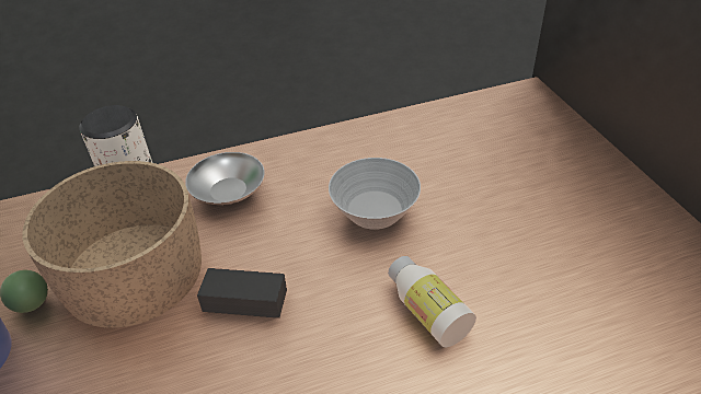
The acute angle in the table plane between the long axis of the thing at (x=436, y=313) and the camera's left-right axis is 58 deg.
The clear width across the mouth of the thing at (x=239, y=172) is 9.8 centimeters.
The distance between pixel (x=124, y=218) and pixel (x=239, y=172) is 15.7 centimeters.
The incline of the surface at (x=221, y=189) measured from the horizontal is 0 deg.
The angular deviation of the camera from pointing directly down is 48 deg.
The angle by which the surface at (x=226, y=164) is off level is 39 deg.
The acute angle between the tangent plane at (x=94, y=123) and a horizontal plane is 0 deg.
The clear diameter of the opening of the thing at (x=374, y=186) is 10.8 centimeters.
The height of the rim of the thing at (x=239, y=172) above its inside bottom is 2.3 centimeters.
